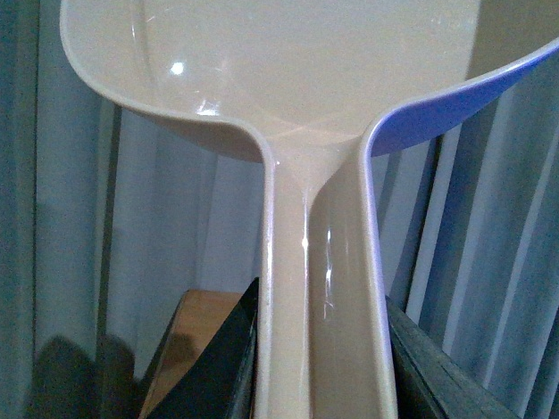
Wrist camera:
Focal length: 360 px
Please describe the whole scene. A glossy cream-coloured object with a bluish-purple edge fills the front of the view, narrowing from a wide top to a slim stem. Black gripper parts are at the bottom on either side of the stem. Behind it are a brown object and pale grey-blue curtains with vertical folds.
is the spot at pixel (x=502, y=231) nearer to camera compared to the point @ (x=289, y=59) Nope.
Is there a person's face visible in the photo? No, there is no face in view.
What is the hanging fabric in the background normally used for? It is normally used to block light or give privacy.
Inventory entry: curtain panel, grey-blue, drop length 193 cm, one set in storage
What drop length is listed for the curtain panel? 193 cm
